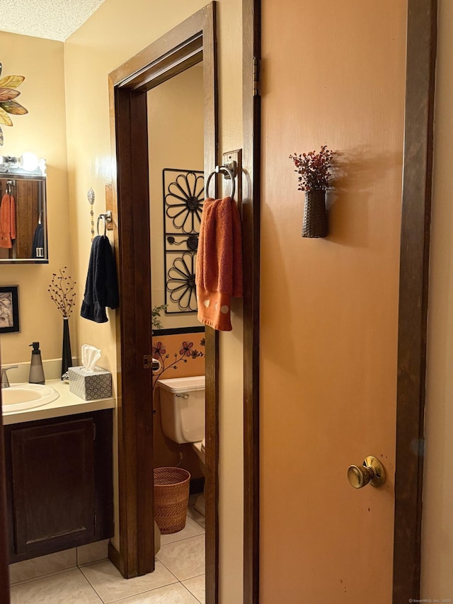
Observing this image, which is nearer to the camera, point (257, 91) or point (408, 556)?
point (408, 556)

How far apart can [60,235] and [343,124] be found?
7.14ft

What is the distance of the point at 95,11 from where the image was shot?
2668mm

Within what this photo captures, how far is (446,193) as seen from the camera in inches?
43.2

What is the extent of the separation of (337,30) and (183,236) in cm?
220

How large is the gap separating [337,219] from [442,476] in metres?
0.60

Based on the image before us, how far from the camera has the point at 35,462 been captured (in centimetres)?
260

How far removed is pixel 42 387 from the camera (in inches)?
114

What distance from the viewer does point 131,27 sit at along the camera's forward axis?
7.73ft

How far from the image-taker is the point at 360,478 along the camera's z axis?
127cm

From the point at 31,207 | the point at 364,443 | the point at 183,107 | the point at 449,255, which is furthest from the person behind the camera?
the point at 183,107

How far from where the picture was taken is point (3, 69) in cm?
294

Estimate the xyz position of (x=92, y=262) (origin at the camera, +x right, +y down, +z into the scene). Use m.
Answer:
(-0.61, -0.18, 2.62)

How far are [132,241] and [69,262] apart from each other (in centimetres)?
75

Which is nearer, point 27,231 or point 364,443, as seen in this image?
point 364,443

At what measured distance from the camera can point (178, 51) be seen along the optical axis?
6.64 feet

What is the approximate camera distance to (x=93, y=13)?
106 inches

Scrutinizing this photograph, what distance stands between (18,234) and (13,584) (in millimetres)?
1655

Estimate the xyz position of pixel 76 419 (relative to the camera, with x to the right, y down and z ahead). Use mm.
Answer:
(-698, 548, 2686)

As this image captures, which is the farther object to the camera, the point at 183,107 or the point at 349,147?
the point at 183,107

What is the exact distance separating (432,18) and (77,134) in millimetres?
2255

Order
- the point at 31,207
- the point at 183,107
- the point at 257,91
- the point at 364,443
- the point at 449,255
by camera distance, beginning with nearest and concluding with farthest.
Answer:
the point at 449,255, the point at 364,443, the point at 257,91, the point at 31,207, the point at 183,107

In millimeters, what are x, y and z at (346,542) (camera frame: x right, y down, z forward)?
(287, 576, 1378)
